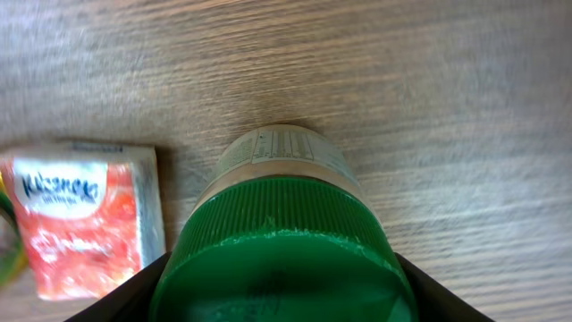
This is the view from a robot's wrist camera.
how far ahead of the gripper tips is the packet at 82,186 along its axis
Use meters. No need to be exact. Number only.
0.03

Camera view: the packet at 82,186 left or right of the gripper?
left

